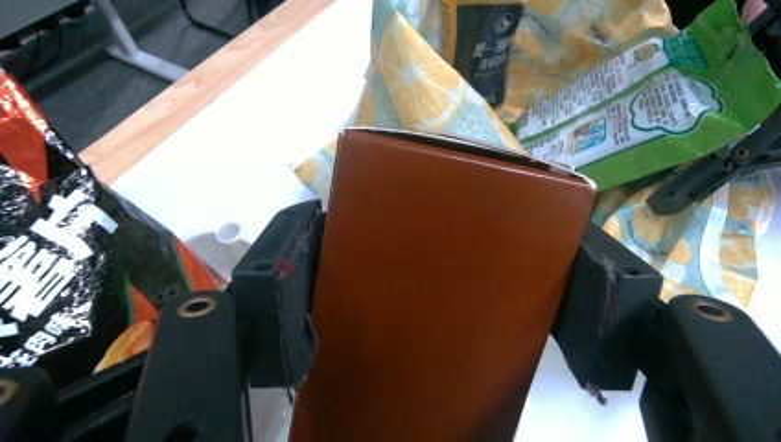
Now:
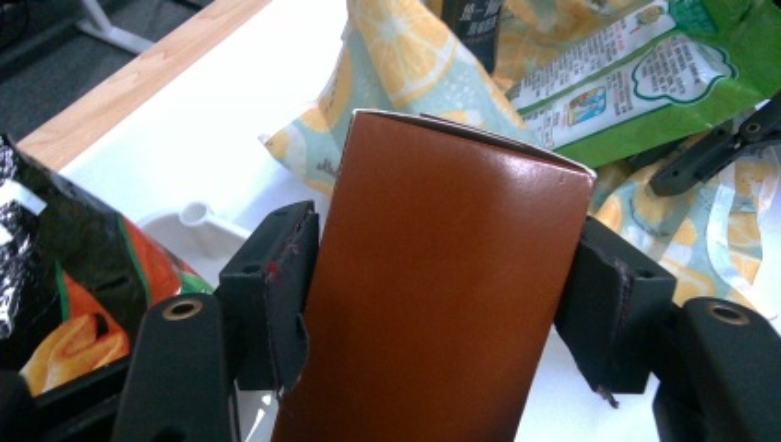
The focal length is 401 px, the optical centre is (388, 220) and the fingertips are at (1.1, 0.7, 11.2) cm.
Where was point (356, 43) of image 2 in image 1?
[378, 83]
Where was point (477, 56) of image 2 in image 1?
[486, 94]
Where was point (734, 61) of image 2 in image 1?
[722, 96]
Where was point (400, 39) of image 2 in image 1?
[418, 84]
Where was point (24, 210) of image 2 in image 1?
[102, 230]
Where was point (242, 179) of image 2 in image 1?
[270, 201]
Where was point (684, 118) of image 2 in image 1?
[677, 147]
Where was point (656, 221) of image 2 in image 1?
[655, 241]
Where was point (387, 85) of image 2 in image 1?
[406, 121]
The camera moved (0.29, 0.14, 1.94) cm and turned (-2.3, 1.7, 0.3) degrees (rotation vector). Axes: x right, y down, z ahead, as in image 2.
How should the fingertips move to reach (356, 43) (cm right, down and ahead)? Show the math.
In image 1: (378, 83)
Lens distortion: small
Corrected for the turn = (378, 83) rotated by (2.3, -1.7, -0.3) degrees = (365, 65)
Shift in y = 65 - 43 = 22 px
Pixels from centre = 65 - 220 = -155 px
Depth = (focal length * move down - pixels from centre * move ahead) / shift = (401 * 0.14 - (-155) * 1.94) / 22 = (56.14 - (-300.7)) / 22 = 356.84 / 22 = 16.2 cm
Right of the camera = (x - centre x) * depth / focal length = (356 - 388) * 16.2 / 401 = -1.3 cm
Down from the camera = (y - centre y) * depth / focal length = (43 - 220) * 16.2 / 401 = -7.2 cm
From the fingertips = (right, down, depth) - fingertips = (-1.3, -7.2, 16.2) - (1.1, 0.7, 11.2) = (-2.4, -7.9, 5.0) cm
Between the fingers? no
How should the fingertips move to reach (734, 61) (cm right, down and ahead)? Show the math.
In image 1: (722, 96)
Lens distortion: small
Corrected for the turn = (722, 96) rotated by (2.3, -1.7, -0.3) degrees = (706, 80)
Shift in x = 706 - 734 = -28 px
Pixels from centre = 706 - 388 = 318 px
Depth = (focal length * move right - pixels from centre * move ahead) / shift = (401 * 0.29 - 318 * 1.94) / (-28) = (116.29 - 616.92) / (-28) = -500.63 / (-28) = 17.9 cm
Right of the camera ~ 15.6 cm
Down from the camera ~ -7.2 cm
From the fingertips = (right, down, depth) - fingertips = (15.6, -7.2, 17.9) - (1.1, 0.7, 11.2) = (14.5, -7.9, 6.7) cm
Between the fingers? no
